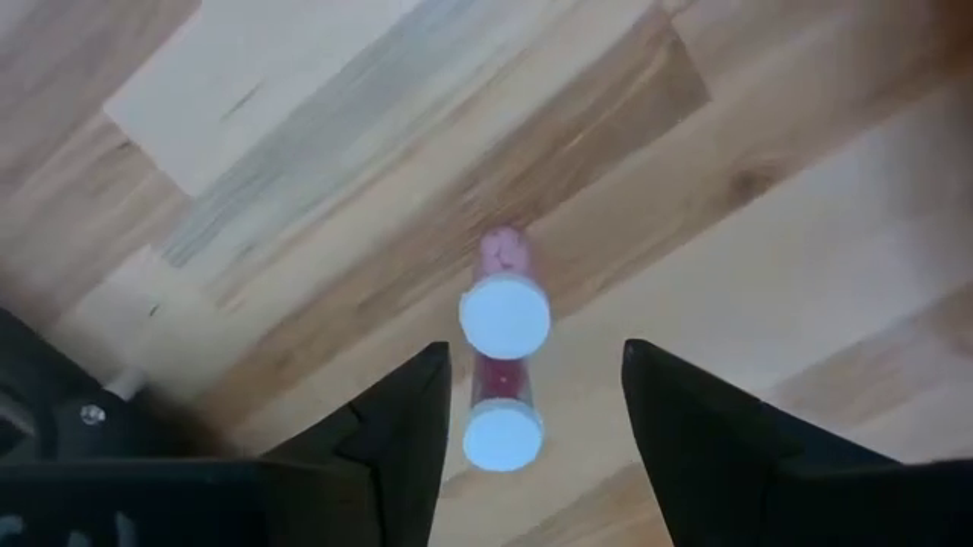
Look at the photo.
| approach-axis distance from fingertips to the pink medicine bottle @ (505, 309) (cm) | 2.6 |
